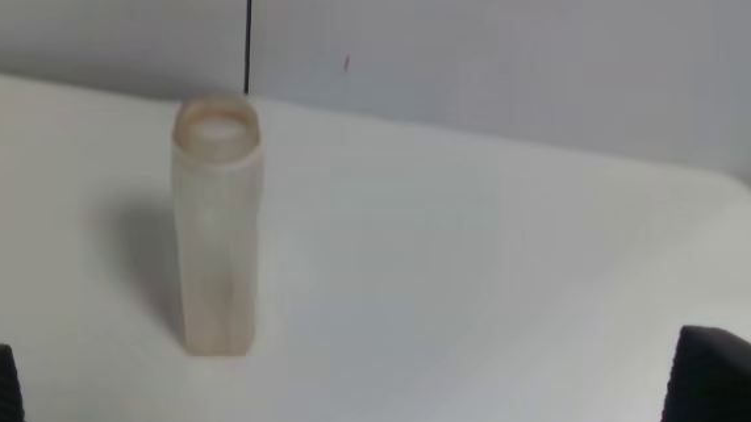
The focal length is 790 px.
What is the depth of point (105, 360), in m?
0.425
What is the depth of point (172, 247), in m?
0.489
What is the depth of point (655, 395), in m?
0.445
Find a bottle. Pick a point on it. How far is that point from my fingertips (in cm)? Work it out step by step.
Where the fingertips would meet: at (358, 416), depth ≈ 12.0 cm
Bottle: at (218, 224), depth ≈ 36.2 cm
Ahead = object depth − fingertip depth = 36.2 − 12.0 = 24.2 cm
Right of the fingertips ≈ -5.4 cm
Down from the fingertips ≈ -2.6 cm
Total distance = √(ahead² + right² + down²) = √(24.2² + (-5.4)² + (-2.6)²) = 24.9 cm
